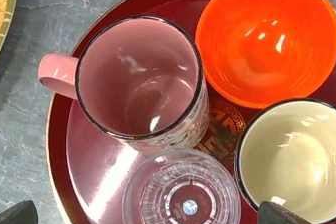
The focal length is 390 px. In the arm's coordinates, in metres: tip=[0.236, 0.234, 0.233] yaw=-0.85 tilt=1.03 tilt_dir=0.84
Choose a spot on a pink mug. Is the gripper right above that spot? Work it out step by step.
Pink mug: at (138, 80)
Where the gripper would land: (194, 213)
Offset right in the picture ~ -0.045 m
Offset up in the picture ~ 0.120 m
Picture right, in the arm's axes = (cos(yaw), sin(yaw)) = (cos(-0.85), sin(-0.85)) = (0.660, -0.751)
Picture up, in the arm's axes = (-sin(yaw), cos(yaw)) = (0.751, 0.660)
Move = offset right * picture right + offset up * picture up = -0.045 * (0.660, -0.751) + 0.120 * (0.751, 0.660) = (0.060, 0.113) m
Goal = tip + move = (0.236, 0.234) + (0.060, 0.113) = (0.296, 0.347) m
Distance to move = sqrt(0.060**2 + 0.113**2) = 0.128 m
Lined up (within 0.02 m)? 0.128 >= 0.02, so no
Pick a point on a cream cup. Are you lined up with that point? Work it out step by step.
Cream cup: at (303, 160)
Where the gripper would land: (194, 213)
Offset right in the picture ~ 0.094 m
Offset up in the picture ~ 0.044 m
Picture right, in the arm's axes = (cos(yaw), sin(yaw)) = (cos(-0.85), sin(-0.85)) = (0.660, -0.751)
Picture up, in the arm's axes = (-sin(yaw), cos(yaw)) = (0.751, 0.660)
Move = offset right * picture right + offset up * picture up = 0.094 * (0.660, -0.751) + 0.044 * (0.751, 0.660) = (0.095, -0.042) m
Goal = tip + move = (0.236, 0.234) + (0.095, -0.042) = (0.331, 0.192) m
Distance to move = sqrt(0.095**2 + (-0.042)**2) = 0.104 m
Lined up (within 0.02 m)? 0.104 >= 0.02, so no
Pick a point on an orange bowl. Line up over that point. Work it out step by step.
Orange bowl: at (268, 35)
Where the gripper would land: (194, 213)
Offset right in the picture ~ 0.069 m
Offset up in the picture ~ 0.148 m
Picture right, in the arm's axes = (cos(yaw), sin(yaw)) = (cos(-0.85), sin(-0.85)) = (0.660, -0.751)
Picture up, in the arm's axes = (-sin(yaw), cos(yaw)) = (0.751, 0.660)
Move = offset right * picture right + offset up * picture up = 0.069 * (0.660, -0.751) + 0.148 * (0.751, 0.660) = (0.157, 0.046) m
Goal = tip + move = (0.236, 0.234) + (0.157, 0.046) = (0.393, 0.280) m
Distance to move = sqrt(0.157**2 + 0.046**2) = 0.164 m
Lined up already (within 0.02 m)? 0.164 >= 0.02, so no
